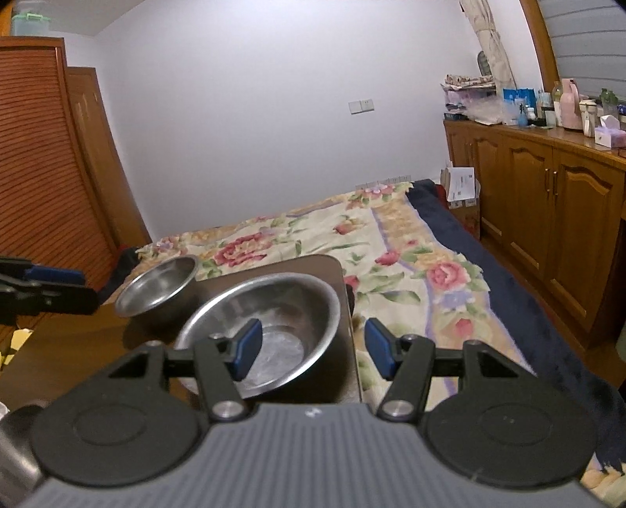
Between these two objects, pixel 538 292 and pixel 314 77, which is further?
pixel 314 77

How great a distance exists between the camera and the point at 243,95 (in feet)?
5.76

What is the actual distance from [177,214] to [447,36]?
8.261ft

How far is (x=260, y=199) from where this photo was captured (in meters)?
2.11

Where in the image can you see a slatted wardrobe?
(35, 156)

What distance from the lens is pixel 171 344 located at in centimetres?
26.6

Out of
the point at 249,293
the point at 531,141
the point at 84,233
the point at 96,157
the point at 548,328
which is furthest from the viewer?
the point at 96,157

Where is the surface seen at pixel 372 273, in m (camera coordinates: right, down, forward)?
(0.157, 0.046, 0.776)

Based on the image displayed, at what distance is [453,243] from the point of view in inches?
31.79

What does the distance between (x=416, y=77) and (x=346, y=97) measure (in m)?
0.54

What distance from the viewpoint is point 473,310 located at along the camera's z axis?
21.38 inches

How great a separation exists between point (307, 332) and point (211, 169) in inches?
82.09

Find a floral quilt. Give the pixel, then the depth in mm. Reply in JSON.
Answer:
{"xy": [391, 250], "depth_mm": 859}

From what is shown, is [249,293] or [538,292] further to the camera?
[538,292]

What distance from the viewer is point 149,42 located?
1.50 metres

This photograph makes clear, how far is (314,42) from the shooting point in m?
1.58

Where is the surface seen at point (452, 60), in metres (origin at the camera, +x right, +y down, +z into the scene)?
(0.996, -1.414, 1.562)

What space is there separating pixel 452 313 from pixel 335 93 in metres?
1.72

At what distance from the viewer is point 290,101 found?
70.15 inches
